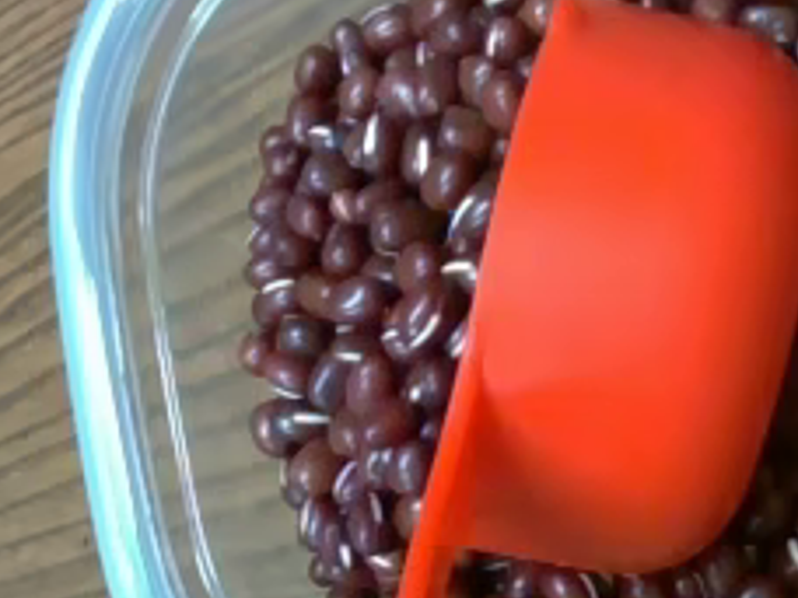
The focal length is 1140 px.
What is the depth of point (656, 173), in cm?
10.8
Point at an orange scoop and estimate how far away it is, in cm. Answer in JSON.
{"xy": [649, 250], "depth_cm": 10.8}
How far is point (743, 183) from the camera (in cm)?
10.8
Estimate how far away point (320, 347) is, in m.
0.154
